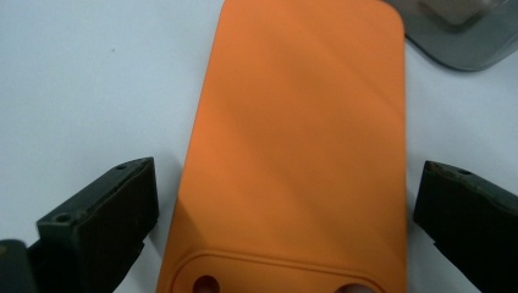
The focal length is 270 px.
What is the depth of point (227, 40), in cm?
10.3
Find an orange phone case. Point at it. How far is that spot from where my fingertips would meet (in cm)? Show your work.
Where the fingertips would meet: at (279, 161), depth: about 11.2 cm
Orange phone case: at (288, 224), depth: about 8.2 cm
Ahead = object depth - fingertip depth = 8.2 - 11.2 = -3.0 cm
Right of the fingertips: about 0.1 cm
Down from the fingertips: about 1.7 cm
Straight-line distance = sqrt(ahead^2 + right^2 + down^2) = sqrt((-3.0)^2 + 0.1^2 + 1.7^2) = 3.4 cm
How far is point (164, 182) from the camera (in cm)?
9.8
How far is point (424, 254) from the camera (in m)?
0.092
